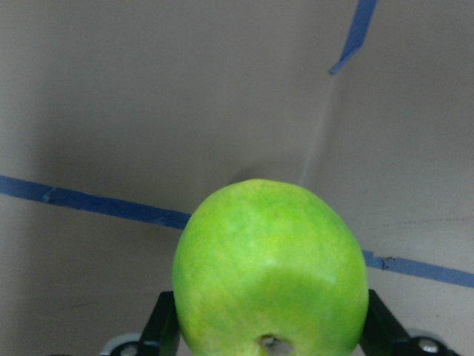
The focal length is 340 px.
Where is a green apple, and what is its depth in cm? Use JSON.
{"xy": [270, 277], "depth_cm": 11.0}
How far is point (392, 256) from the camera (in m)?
0.214
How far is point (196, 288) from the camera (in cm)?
11.7
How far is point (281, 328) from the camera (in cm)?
11.4
